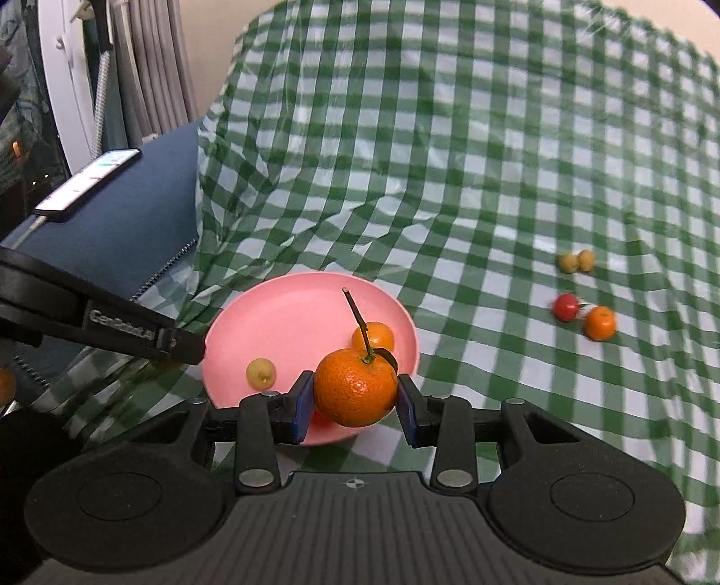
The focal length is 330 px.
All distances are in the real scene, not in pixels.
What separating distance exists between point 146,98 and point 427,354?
94.2 centimetres

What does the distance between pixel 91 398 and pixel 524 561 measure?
360 millimetres

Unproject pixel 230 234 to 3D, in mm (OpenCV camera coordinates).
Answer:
(-179, -95, 450)

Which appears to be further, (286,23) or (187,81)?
(187,81)

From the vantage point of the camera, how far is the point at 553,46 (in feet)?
1.201

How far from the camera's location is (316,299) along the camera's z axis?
35.8cm

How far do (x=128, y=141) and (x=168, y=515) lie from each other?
3.112 ft

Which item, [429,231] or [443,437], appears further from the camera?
[429,231]

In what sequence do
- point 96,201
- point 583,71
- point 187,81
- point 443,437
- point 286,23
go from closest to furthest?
1. point 443,437
2. point 96,201
3. point 583,71
4. point 286,23
5. point 187,81

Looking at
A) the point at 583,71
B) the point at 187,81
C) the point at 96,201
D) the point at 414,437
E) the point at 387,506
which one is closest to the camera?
the point at 387,506

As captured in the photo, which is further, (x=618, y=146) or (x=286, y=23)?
(x=286, y=23)

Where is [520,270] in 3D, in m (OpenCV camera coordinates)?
(0.207, -0.039, 0.388)

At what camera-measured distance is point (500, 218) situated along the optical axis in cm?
46.3

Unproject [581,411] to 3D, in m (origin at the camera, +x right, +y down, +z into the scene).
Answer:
(0.207, 0.101, 0.248)

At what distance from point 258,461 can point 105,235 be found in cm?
34.9

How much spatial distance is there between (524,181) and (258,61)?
1.657ft

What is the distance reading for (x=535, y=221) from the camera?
0.441 metres

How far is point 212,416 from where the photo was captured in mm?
88

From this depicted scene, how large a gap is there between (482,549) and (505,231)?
0.471m

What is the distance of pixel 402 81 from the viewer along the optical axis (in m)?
0.472

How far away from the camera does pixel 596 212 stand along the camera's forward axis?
408 mm

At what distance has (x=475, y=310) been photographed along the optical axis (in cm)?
35.1

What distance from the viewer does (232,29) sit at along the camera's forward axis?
650mm
